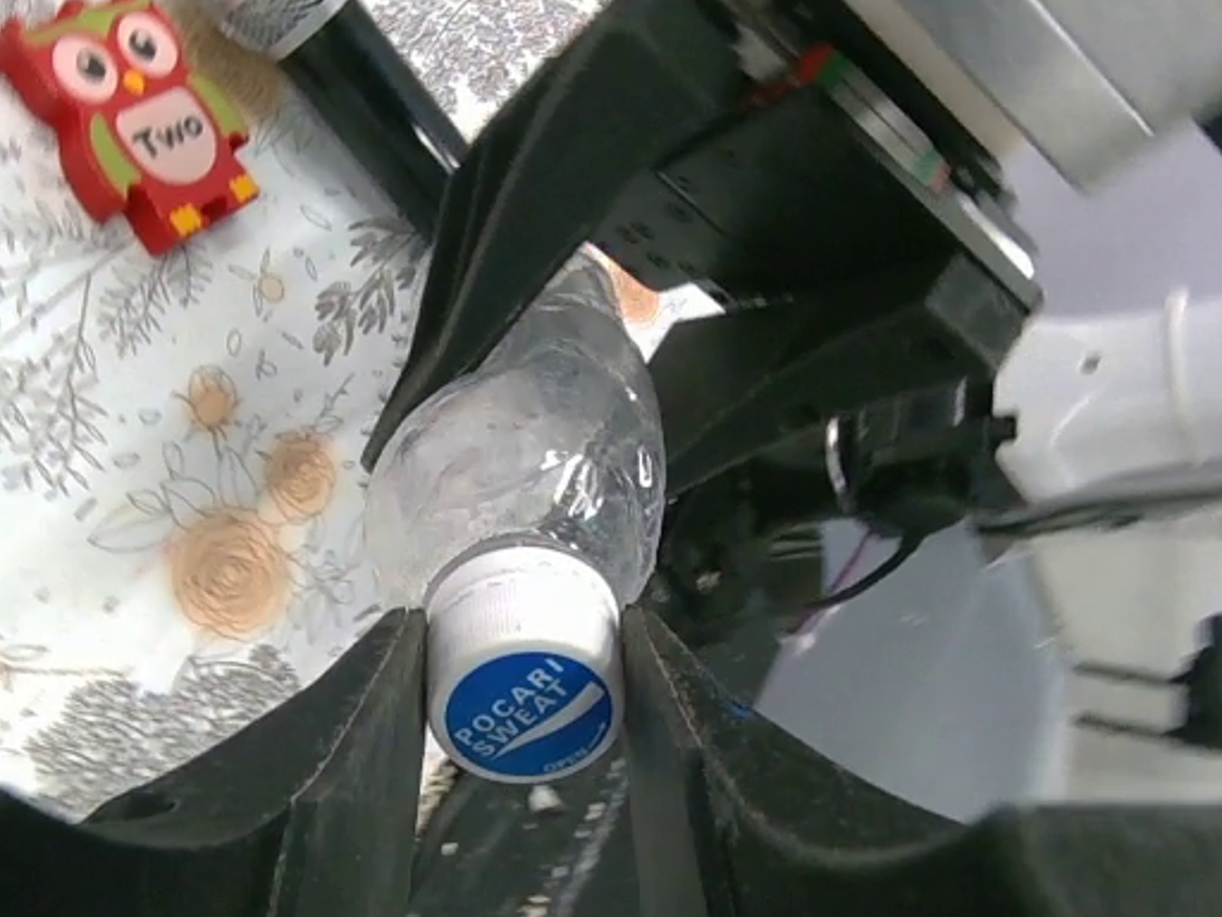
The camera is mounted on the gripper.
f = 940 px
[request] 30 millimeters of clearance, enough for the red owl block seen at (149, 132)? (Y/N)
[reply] N
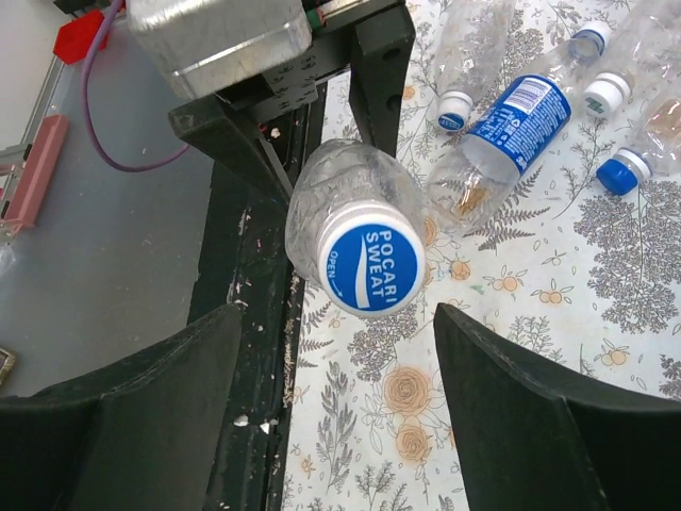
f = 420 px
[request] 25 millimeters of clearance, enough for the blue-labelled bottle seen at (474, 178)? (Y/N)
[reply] N
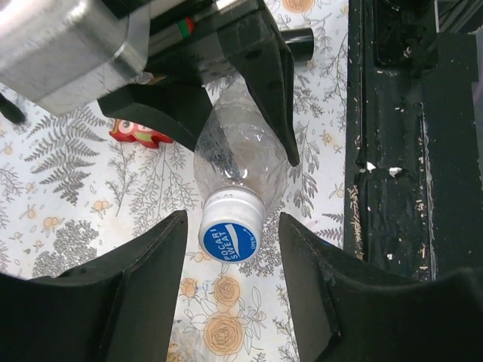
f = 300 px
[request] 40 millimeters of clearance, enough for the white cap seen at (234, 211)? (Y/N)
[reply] Y
